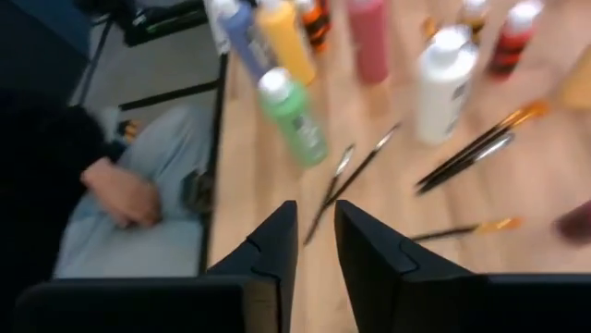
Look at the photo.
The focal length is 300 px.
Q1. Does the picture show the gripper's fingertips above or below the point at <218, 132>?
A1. Below

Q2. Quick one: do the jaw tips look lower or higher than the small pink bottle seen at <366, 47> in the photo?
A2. Lower

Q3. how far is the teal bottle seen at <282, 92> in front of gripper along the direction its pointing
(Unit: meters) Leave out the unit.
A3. 0.220

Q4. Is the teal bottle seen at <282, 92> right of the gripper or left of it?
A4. left

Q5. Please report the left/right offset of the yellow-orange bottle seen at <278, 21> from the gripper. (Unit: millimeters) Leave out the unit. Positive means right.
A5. -30

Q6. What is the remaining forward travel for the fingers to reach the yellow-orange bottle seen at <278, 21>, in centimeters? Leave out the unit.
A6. 33.4

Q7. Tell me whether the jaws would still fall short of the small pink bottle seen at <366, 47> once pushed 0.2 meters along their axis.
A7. Yes

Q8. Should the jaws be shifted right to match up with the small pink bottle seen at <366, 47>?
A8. Yes

